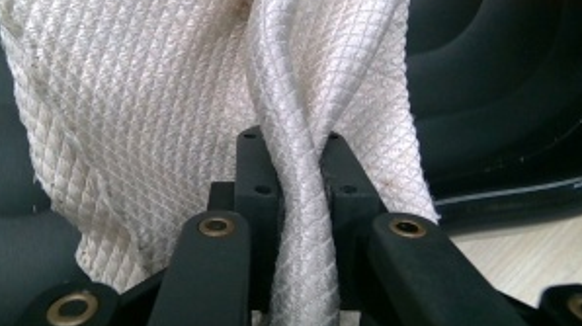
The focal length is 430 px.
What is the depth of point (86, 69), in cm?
10.5
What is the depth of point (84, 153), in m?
0.110
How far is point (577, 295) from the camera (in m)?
0.060
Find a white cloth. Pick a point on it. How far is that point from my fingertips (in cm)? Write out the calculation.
Where the fingertips would meet: pixel (285, 168), depth ≈ 11.4 cm
White cloth: pixel (202, 22), depth ≈ 11.9 cm
Ahead = object depth - fingertip depth = 11.9 - 11.4 = 0.5 cm
Right of the fingertips ≈ -2.3 cm
Down from the fingertips ≈ -4.1 cm
Total distance = √(ahead² + right² + down²) = √(0.5² + (-2.3)² + (-4.1)²) = 4.7 cm
